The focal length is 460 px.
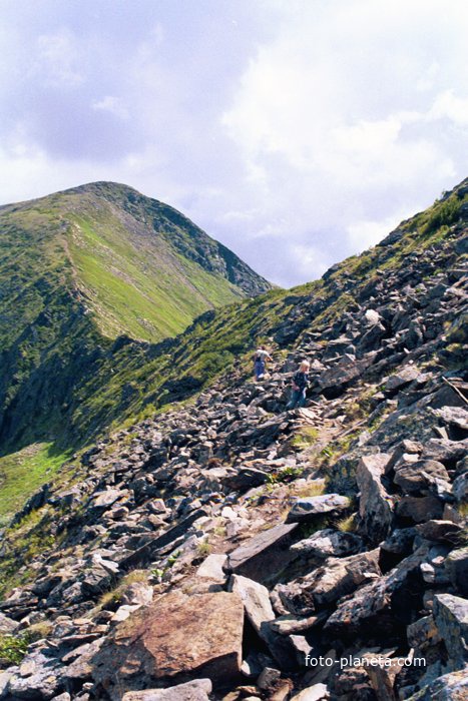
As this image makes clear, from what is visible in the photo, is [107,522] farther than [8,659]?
Yes

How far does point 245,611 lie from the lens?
17.8 feet

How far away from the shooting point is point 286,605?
5.36 meters

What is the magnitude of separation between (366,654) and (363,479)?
264 cm

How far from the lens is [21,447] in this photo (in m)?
62.2

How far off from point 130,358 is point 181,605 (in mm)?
61658

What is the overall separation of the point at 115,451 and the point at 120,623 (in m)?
20.2

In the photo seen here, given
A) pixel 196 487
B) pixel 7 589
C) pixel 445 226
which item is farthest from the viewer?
pixel 445 226

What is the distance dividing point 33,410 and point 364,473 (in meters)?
73.3

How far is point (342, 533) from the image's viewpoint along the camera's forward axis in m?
6.19

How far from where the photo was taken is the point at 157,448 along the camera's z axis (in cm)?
1903

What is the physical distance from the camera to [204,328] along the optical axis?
57.9m

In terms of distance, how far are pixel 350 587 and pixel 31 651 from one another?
19.4 ft

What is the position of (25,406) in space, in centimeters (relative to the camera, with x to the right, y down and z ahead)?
(-3327, 888, 7312)

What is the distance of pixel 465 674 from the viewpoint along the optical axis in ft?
10.0

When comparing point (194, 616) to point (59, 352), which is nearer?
point (194, 616)

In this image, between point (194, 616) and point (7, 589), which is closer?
point (194, 616)

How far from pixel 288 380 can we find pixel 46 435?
51.9 meters

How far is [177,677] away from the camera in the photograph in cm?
487

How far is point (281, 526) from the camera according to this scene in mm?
7223

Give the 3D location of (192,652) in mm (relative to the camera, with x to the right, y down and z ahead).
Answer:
(-449, 3300, 5004)

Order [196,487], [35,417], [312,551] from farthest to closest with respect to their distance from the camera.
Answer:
[35,417]
[196,487]
[312,551]

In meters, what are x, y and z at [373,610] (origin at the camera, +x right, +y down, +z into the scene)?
(1.33, 2.48, 4.37)
